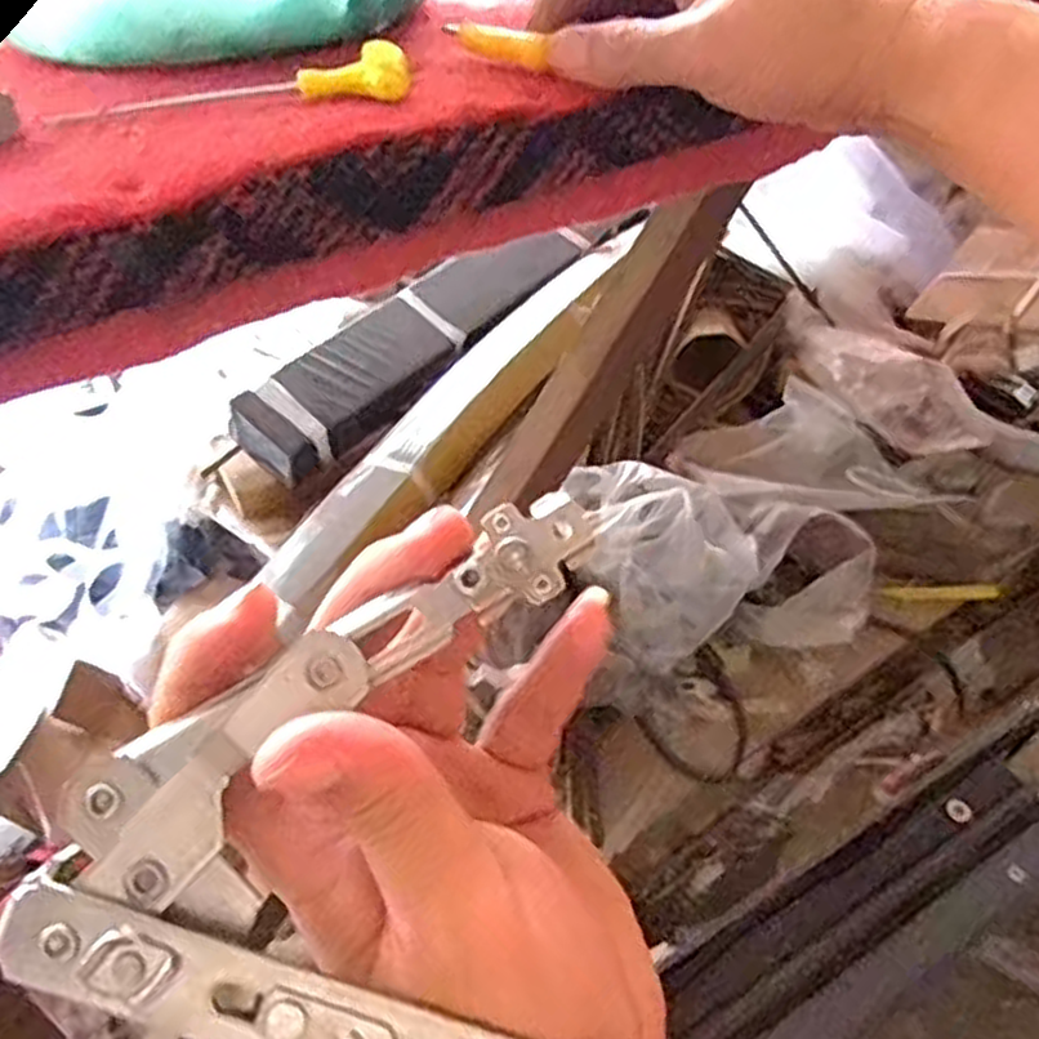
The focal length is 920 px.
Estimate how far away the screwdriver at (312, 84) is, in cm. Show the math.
Opposite edges: (43, 119), (408, 94)
Physical span across the view ≈ 14.7 cm
Apparent span = √((408 − 43)² + (119 − 94)²) = 366 px
Distance = focal length × physical span ÷ apparent span = 920 × 14.7 ÷ 366 = 37.0 cm
